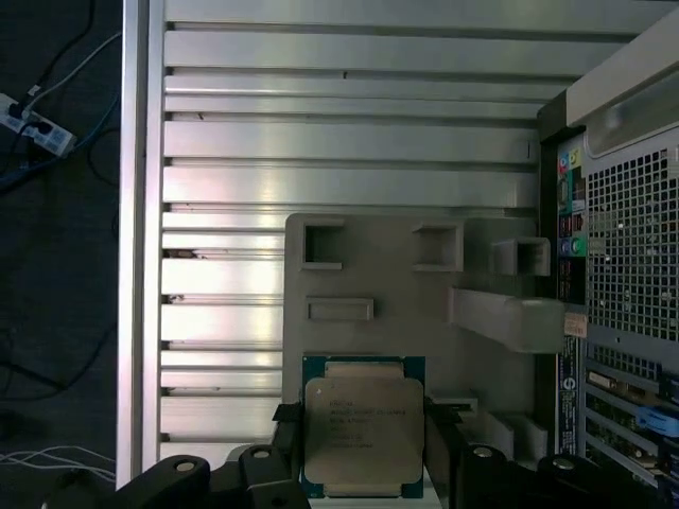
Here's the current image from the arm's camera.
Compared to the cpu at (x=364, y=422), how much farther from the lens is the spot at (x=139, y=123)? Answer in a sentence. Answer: The extra depth of the spot at (x=139, y=123) over the cpu at (x=364, y=422) is 8.5 in.
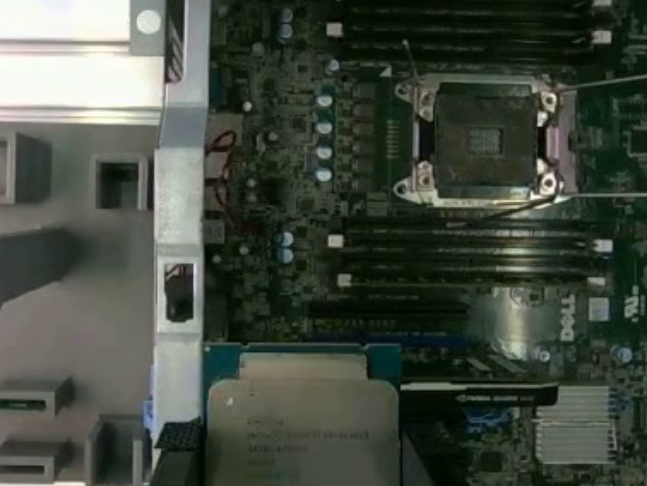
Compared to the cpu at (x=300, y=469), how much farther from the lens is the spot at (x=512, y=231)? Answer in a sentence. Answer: The extra depth of the spot at (x=512, y=231) over the cpu at (x=300, y=469) is 9.7 in.
